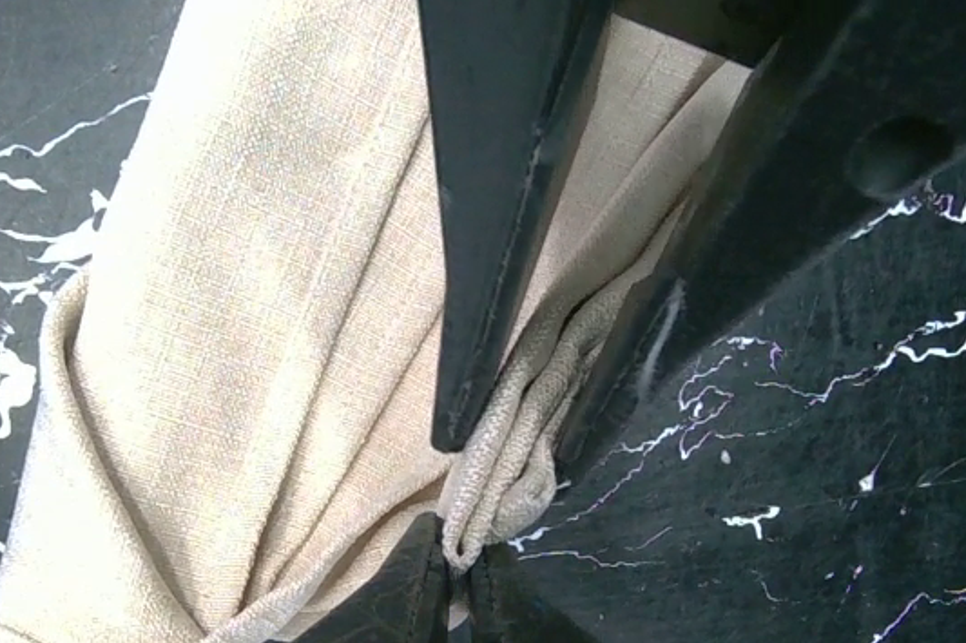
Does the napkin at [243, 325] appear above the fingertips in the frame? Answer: yes
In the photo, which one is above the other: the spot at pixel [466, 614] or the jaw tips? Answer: the jaw tips
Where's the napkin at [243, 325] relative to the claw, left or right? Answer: left
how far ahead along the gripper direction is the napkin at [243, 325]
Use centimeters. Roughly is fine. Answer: 5
